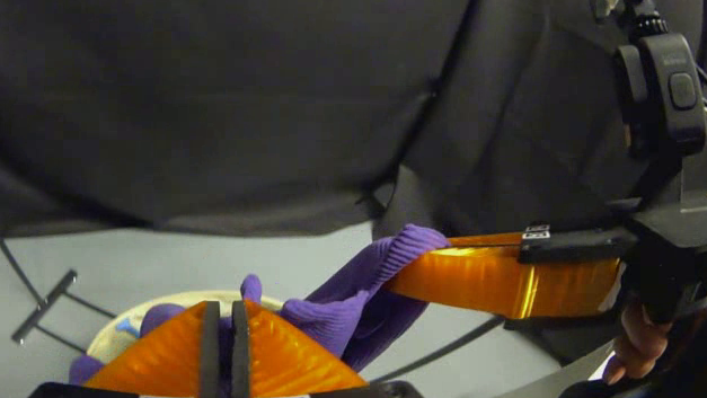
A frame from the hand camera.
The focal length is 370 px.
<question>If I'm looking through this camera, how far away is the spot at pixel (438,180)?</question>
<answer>112.1 cm.</answer>
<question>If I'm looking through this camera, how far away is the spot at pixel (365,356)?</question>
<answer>21.2 cm.</answer>
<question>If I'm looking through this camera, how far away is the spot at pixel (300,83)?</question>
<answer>77.3 cm.</answer>
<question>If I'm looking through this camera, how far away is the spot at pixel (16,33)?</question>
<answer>35.6 cm.</answer>
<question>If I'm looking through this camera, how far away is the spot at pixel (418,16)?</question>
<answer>78.9 cm.</answer>
